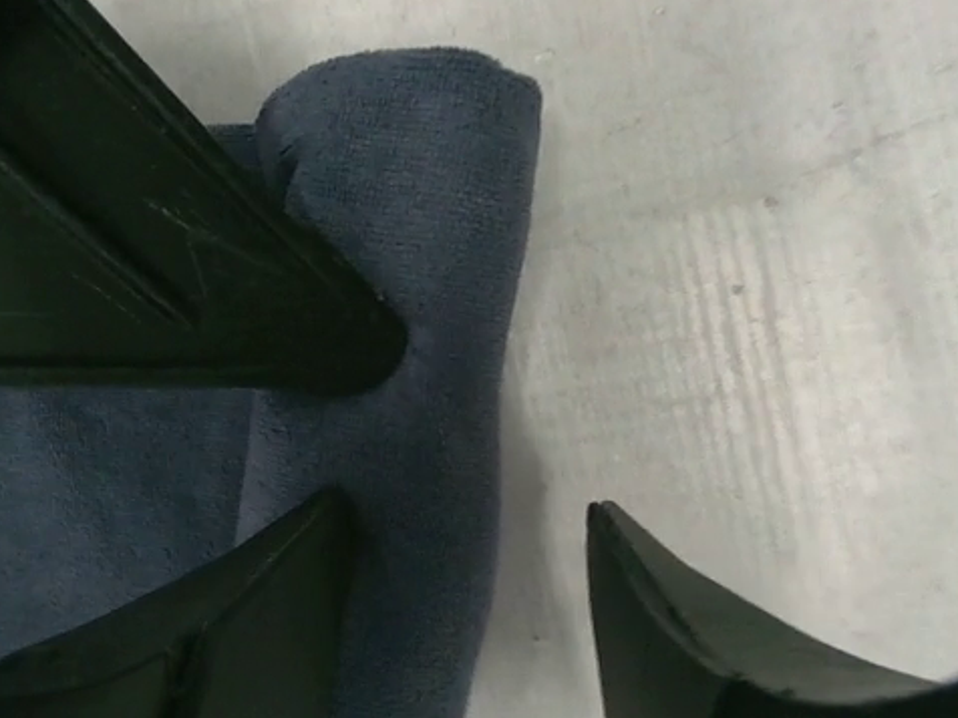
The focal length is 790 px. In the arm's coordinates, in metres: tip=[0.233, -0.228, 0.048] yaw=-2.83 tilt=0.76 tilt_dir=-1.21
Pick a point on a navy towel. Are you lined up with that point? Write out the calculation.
Navy towel: pixel (17, 515)
Where the gripper would land if it went straight down: (466, 516)
Offset right in the picture: about -0.110 m
Offset up in the picture: about -0.009 m
Picture right, in the arm's axes = (cos(yaw), sin(yaw)) = (cos(-2.83), sin(-2.83)) = (-0.952, -0.307)
Picture up, in the arm's axes = (-sin(yaw), cos(yaw)) = (0.307, -0.952)
Move = offset right * picture right + offset up * picture up = -0.110 * (-0.952, -0.307) + (-0.009) * (0.307, -0.952) = (0.102, 0.042) m
Target = tip + move = (0.233, -0.228) + (0.102, 0.042) = (0.335, -0.186) m
Length of the move = sqrt(0.102^2 + 0.042^2) = 0.110 m
Lined up (within 0.02 m)? 0.110 >= 0.02, so no
